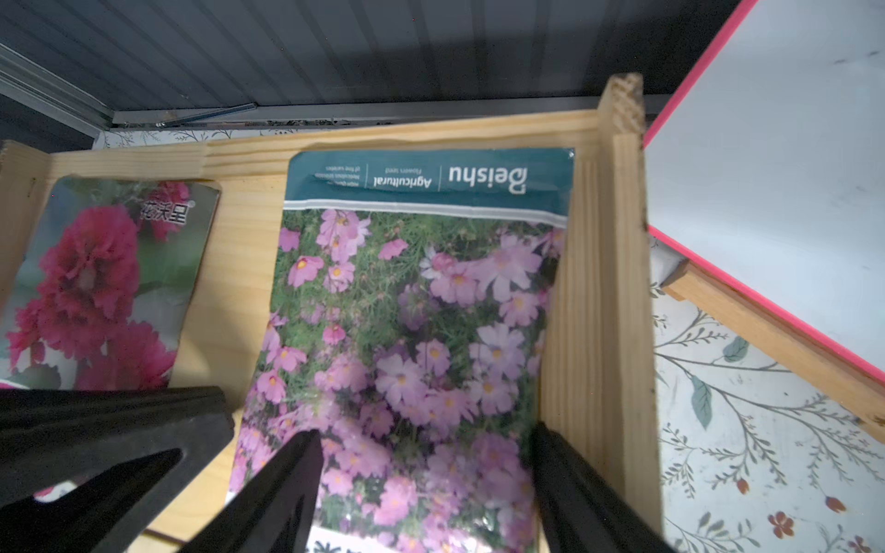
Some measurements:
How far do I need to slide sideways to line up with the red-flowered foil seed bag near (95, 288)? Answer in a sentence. For the fingers to line up with the red-flowered foil seed bag near (95, 288), the hand should shift 16.6 centimetres left.
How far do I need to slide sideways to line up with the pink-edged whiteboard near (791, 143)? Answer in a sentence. For the fingers to line up with the pink-edged whiteboard near (791, 143), the hand should shift 19.6 centimetres right.
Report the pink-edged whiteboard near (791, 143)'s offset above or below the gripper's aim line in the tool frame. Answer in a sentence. In the end effector's frame, the pink-edged whiteboard near (791, 143)'s up/down displacement from the approach line is 7.1 centimetres up.
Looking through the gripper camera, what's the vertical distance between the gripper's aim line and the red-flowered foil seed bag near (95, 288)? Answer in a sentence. The end-effector-frame vertical offset from the gripper line to the red-flowered foil seed bag near (95, 288) comes out to 1.2 centimetres up.
